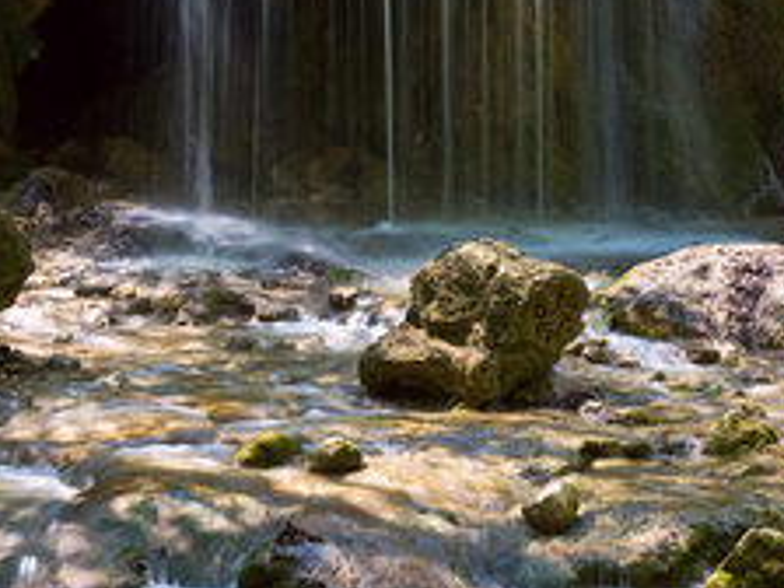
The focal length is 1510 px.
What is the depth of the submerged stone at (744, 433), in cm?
588.3
